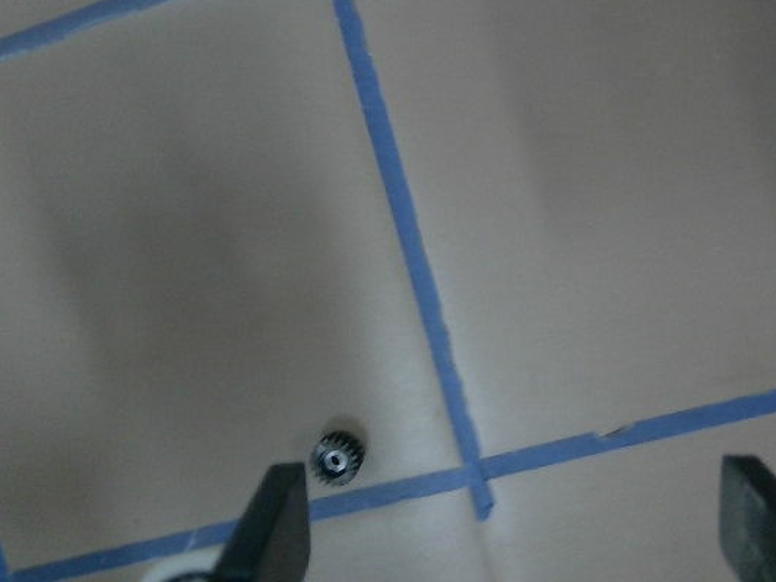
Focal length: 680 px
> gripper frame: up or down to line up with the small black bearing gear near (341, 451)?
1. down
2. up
1.
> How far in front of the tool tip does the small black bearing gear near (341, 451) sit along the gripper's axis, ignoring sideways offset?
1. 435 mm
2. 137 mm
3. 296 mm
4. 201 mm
2.
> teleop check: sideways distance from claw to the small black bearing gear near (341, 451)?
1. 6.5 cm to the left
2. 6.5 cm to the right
1.
